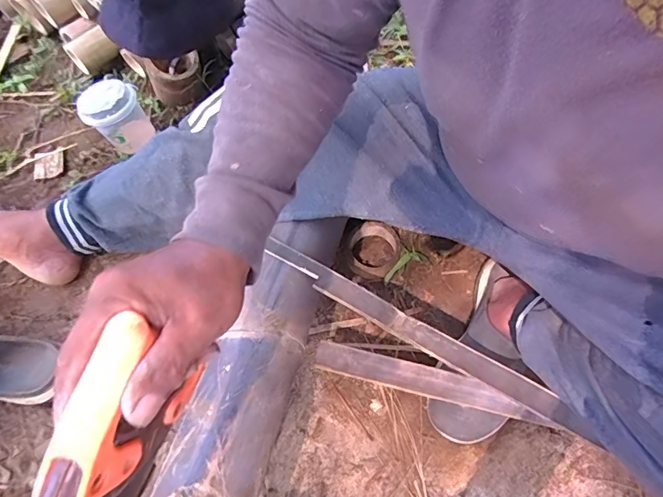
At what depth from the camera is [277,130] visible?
326mm

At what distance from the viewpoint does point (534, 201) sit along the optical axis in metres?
0.301

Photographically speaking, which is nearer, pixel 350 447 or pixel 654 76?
pixel 654 76

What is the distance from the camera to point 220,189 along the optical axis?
30.2 cm

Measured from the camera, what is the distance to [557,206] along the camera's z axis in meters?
0.277

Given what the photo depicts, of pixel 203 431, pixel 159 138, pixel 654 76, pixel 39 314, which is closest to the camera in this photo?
pixel 654 76

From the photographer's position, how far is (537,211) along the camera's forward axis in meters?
0.308

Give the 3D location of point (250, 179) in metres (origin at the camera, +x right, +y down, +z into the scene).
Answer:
(-0.055, -0.048, 0.310)

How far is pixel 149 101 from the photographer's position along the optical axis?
0.845 m

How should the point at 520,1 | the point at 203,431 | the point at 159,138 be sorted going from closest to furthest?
the point at 520,1 → the point at 203,431 → the point at 159,138

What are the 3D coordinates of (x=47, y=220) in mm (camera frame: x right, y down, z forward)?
(-399, -40, 658)

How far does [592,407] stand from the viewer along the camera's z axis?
0.390 meters

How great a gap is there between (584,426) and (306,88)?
0.432 m

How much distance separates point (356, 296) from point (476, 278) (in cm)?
23.7

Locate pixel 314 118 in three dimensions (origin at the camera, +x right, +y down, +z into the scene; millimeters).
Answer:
(-13, -103, 350)

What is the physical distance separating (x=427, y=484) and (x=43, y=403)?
1.718 feet

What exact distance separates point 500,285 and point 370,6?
421 millimetres

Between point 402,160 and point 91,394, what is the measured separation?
35.8cm

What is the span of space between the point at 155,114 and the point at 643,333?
81.5cm

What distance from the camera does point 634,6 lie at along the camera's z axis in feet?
0.458

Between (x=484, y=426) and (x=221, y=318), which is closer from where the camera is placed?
(x=221, y=318)

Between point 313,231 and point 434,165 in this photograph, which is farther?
point 313,231

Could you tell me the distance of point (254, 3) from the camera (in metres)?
0.347
